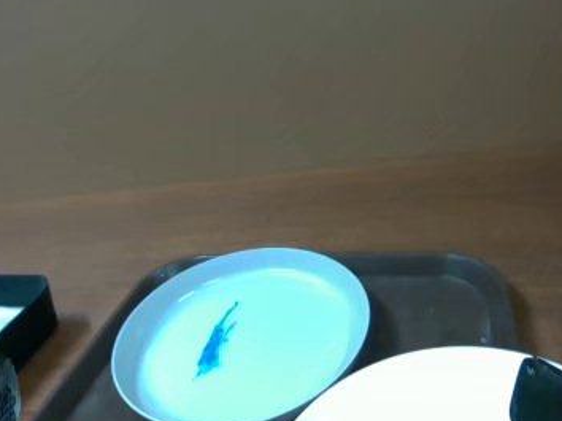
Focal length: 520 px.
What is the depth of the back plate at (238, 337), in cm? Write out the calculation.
Physical size ~ 17.9 cm
Opposite edges: (146, 418), (334, 261)
Apparent size = sqrt((334 - 146)**2 + (418 - 261)**2) = 245 px
Depth = focal length * physical size / apparent size = 520 * 17.9 / 245 = 38.0 cm
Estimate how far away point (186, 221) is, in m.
0.58
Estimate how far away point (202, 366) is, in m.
0.36
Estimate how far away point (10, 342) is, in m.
0.40
